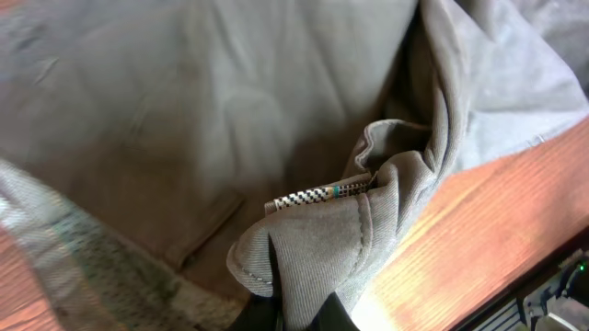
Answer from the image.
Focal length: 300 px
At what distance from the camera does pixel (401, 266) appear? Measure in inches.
14.3in
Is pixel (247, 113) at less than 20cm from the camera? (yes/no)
no
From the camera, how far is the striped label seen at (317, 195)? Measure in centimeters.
13.1cm
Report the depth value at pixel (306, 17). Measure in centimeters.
22.9cm
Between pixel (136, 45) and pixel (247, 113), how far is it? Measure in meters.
0.097m
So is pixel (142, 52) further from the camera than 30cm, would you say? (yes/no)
no
